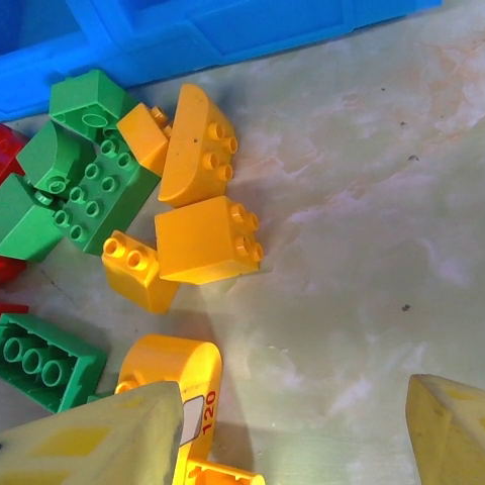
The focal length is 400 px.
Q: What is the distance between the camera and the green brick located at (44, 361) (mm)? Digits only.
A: 208
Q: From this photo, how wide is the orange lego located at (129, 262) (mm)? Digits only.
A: 41
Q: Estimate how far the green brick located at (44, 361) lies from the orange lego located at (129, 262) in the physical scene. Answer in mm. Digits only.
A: 78
